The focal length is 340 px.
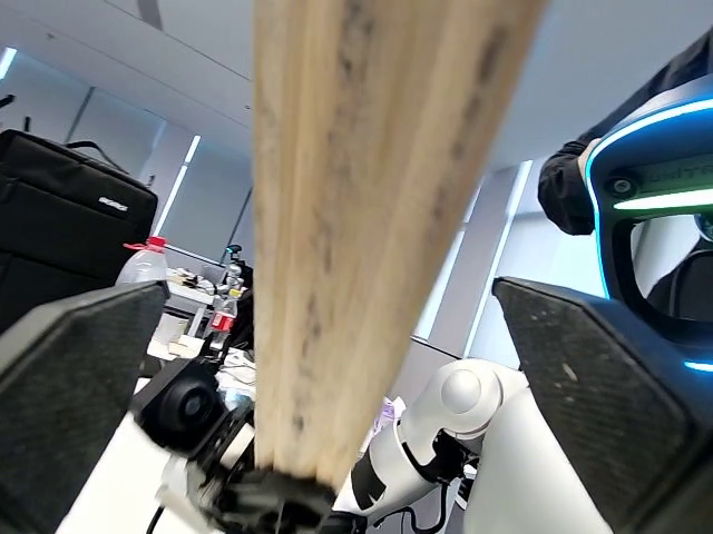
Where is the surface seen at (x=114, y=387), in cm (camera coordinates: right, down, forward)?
(-5.1, 2.2, 7.0)

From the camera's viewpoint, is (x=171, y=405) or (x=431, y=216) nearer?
(x=431, y=216)

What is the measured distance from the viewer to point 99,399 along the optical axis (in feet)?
0.216

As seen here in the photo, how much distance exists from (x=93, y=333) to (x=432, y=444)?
33.0 cm

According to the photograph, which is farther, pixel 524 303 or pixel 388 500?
pixel 388 500

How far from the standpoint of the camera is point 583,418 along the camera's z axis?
0.196 feet

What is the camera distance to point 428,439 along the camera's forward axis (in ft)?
1.090

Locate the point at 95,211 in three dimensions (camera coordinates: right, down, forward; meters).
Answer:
(-0.612, -0.165, 0.789)

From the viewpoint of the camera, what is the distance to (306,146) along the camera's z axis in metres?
0.063

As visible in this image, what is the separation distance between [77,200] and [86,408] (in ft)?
3.099

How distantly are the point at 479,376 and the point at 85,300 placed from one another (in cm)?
30.3

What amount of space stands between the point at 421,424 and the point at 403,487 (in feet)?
0.236

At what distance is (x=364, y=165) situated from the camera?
0.063 meters

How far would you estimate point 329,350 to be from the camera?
0.285 ft

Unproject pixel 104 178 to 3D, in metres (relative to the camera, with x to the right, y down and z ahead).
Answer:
(-0.602, -0.247, 0.803)

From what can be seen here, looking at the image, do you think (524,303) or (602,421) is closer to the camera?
(602,421)

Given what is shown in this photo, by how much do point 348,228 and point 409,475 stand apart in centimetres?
35.0

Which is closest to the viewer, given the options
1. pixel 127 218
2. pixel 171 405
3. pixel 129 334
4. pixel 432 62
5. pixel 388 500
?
pixel 432 62

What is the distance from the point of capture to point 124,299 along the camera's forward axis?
0.072 m

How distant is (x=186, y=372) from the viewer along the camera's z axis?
0.228 m

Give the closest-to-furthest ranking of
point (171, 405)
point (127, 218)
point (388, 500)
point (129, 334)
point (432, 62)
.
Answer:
1. point (432, 62)
2. point (129, 334)
3. point (171, 405)
4. point (388, 500)
5. point (127, 218)

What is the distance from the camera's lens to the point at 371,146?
61 mm
